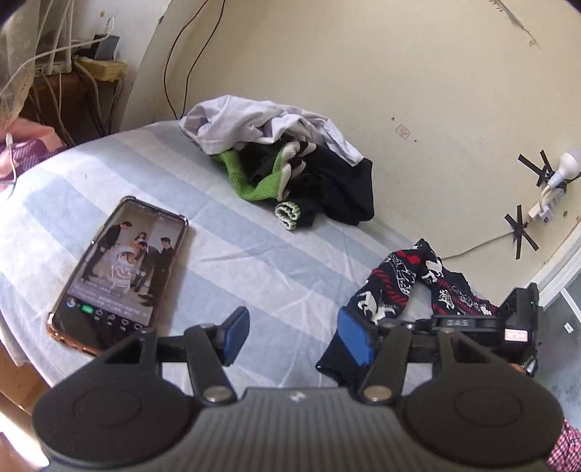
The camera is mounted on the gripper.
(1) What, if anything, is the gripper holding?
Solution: Nothing, as far as can be seen.
(2) The striped bed sheet at x=254, y=261 or the lit phone at x=120, y=269, farther from camera? Use a full sentence.
Solution: Ranking the striped bed sheet at x=254, y=261 and the lit phone at x=120, y=269 by depth, the farther comes out as the striped bed sheet.
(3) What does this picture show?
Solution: A black gripper reaches over a bed with a pale striped sheet, where a phone showing a group of people, a pile of clothes and a camera are lying.
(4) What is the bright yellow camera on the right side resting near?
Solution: The camera is black, not yellow; it's near dark patterned cloth.
(5) The point at x=396, y=280 to the striped bed sheet at x=254, y=261, how far? Use a full sentence.
Solution: The Euclidean distance from the point at x=396, y=280 to the striped bed sheet at x=254, y=261 measures 0.204 meters.
